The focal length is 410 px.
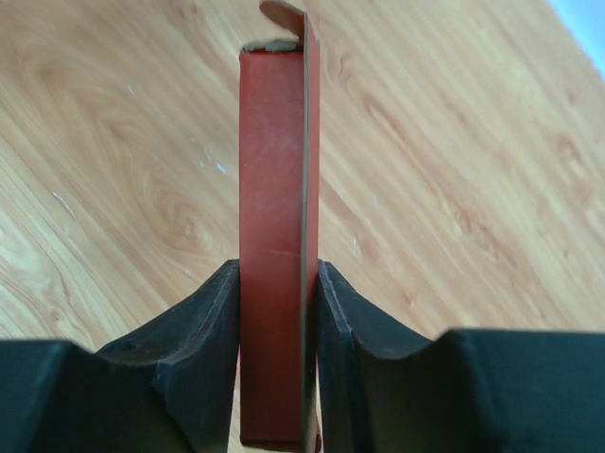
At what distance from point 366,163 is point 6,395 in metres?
0.32

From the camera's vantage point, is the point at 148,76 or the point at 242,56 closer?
the point at 242,56

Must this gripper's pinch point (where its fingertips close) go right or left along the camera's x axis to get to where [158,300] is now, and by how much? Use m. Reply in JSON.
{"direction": "left", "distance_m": 0.073}

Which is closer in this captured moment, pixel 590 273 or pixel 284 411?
pixel 284 411

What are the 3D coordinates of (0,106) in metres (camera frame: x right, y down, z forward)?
(-0.178, -0.071, 0.225)

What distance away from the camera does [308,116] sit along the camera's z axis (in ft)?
0.39

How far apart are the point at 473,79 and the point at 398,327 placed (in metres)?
0.40

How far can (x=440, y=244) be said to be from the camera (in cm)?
35.4

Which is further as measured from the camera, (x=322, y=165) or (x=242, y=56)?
(x=322, y=165)

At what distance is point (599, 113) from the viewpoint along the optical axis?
51.2 cm

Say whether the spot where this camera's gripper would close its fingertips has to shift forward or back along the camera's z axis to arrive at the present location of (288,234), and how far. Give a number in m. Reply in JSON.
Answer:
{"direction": "back", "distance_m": 0.029}

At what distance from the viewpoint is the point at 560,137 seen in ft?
1.53

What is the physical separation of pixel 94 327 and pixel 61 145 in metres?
0.11

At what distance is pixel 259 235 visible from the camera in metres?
0.12

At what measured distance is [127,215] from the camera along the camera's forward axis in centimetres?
24.5

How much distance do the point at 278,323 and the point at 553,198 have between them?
0.42 meters

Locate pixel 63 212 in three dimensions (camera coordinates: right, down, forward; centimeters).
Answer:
(-14.1, -0.8, 22.9)

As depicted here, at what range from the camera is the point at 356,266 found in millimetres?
311

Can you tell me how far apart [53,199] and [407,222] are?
10.25 inches

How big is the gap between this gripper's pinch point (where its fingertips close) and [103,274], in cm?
13.2

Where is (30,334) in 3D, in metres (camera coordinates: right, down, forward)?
(-0.147, 0.059, 0.209)

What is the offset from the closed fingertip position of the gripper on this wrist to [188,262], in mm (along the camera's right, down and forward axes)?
(-57, 6, 107)

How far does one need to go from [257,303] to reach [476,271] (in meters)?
0.29

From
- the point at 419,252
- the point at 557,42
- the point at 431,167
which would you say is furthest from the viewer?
the point at 557,42

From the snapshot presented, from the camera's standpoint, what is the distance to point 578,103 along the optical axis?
0.50 meters

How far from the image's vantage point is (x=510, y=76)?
45.0 centimetres

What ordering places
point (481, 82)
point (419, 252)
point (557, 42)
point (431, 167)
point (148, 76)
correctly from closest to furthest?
point (148, 76) → point (419, 252) → point (431, 167) → point (481, 82) → point (557, 42)
